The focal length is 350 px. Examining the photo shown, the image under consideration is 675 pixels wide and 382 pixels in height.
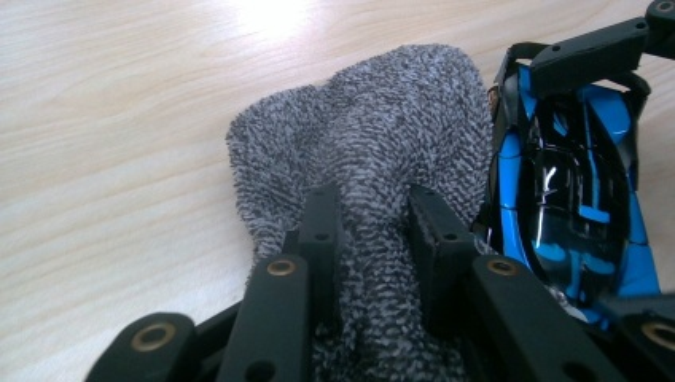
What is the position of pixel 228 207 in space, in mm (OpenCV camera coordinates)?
(-46, 7, 144)

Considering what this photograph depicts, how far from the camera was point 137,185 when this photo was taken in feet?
0.47

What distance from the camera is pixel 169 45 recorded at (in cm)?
17.4

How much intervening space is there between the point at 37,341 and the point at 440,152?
0.15 m

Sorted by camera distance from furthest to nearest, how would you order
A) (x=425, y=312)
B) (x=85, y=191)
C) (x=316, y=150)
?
(x=85, y=191) > (x=316, y=150) > (x=425, y=312)

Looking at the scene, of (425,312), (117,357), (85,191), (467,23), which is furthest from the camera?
(467,23)

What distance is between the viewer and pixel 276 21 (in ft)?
0.63

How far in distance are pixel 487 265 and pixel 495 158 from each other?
0.09 m

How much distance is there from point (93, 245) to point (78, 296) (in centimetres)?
1.9

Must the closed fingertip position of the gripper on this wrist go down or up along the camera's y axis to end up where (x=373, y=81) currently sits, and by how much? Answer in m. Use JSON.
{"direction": "up", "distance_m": 0.041}

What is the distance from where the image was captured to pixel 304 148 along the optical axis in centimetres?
10.4

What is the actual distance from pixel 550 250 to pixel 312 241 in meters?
0.10

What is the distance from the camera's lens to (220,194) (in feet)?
0.48

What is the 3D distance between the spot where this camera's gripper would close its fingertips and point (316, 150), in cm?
2.8

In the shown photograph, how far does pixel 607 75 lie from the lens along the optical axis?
0.15 m

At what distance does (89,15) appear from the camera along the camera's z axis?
175 mm

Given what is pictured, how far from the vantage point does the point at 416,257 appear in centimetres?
8.4

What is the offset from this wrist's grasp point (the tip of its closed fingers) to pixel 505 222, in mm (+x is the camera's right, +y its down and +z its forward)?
(56, 5, 21)

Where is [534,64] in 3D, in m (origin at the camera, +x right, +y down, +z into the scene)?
(0.086, -0.056, 0.151)

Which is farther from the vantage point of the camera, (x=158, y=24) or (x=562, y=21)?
(x=562, y=21)

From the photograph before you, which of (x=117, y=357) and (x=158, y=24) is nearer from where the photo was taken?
(x=117, y=357)

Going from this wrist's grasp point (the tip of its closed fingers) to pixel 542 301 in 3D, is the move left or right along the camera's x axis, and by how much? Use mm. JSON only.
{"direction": "right", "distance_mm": 25}

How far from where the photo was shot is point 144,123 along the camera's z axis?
0.15m

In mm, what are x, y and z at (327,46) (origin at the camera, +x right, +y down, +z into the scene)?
(-6, -79, 189)

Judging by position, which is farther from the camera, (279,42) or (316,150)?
(279,42)
